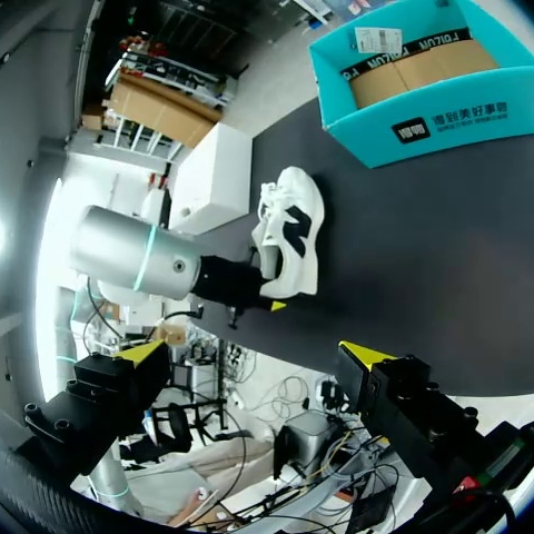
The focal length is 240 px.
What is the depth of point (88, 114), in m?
3.14
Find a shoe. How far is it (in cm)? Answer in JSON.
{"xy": [290, 210], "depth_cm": 45.6}
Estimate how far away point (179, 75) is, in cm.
253.1
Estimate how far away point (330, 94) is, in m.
0.34
